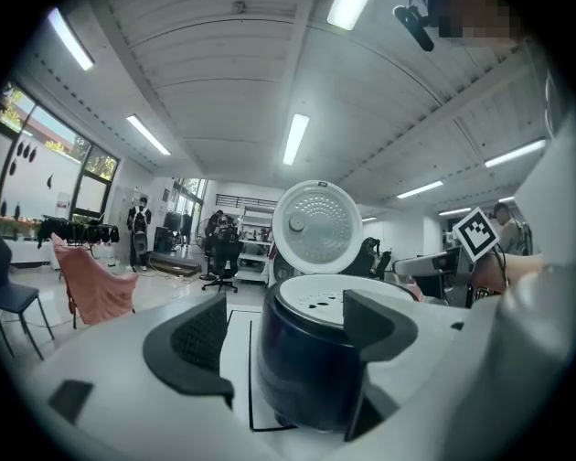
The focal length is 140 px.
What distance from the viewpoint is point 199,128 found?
1.968 m

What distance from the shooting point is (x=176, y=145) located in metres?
2.186

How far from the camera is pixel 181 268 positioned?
10.206 ft

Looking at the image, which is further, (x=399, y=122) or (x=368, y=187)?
(x=368, y=187)

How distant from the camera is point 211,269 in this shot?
234.1 cm

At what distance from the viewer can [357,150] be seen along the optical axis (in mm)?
2339

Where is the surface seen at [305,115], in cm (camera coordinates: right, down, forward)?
(21.4, -139.3, 137.2)

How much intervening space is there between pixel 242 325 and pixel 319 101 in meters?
2.395

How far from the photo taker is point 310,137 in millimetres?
2207

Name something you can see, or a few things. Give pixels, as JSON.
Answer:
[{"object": "cooker", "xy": [311, 357]}]

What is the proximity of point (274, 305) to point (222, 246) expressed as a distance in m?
2.478

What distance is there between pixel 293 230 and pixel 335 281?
0.168 metres

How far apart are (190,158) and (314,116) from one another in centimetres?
292.1

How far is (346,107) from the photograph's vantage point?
4.744 feet

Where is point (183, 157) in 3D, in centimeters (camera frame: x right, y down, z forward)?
(-261.7, -180.1, 271.4)

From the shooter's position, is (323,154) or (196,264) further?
(196,264)

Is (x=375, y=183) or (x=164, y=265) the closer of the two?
(x=164, y=265)

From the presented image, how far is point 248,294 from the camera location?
2602 mm
